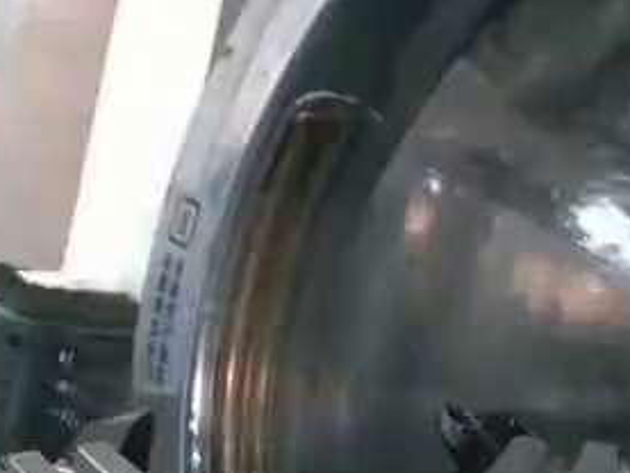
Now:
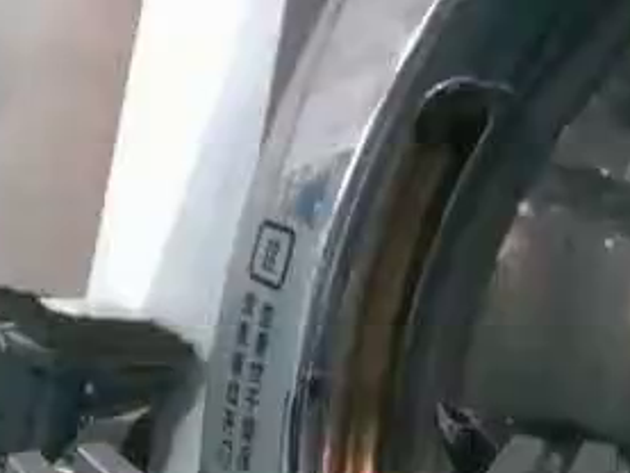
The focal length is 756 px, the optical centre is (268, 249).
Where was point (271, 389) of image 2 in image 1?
[173, 325]
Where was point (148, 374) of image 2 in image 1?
[113, 342]
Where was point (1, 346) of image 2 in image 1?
out of view
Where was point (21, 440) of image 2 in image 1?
out of view
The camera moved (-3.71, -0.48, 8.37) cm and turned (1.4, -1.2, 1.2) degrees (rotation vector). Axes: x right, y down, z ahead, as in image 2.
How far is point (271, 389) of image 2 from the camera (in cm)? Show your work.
Same point in image 1: (173, 325)
Lens distortion: small
With the camera's turn undone = (173, 325) rotated by (-1.4, 1.2, -1.2) degrees = (191, 345)
Parallax in x = 191 - 271 = -80 px
Pixels from centre = 191 - 268 = -77 px
Depth = (focal length * move right - pixels from centre * move ahead) / parallax = (756 * (-3.71) - (-77) * 8.37) / (-80) = (-2804.76 - (-644.49)) / (-80) = -2160.27 / (-80) = 27.0 cm
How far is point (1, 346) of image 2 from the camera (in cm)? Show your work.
Same point in image 1: out of view, so can't triangulate
Estimated depth ~ 166.6 cm
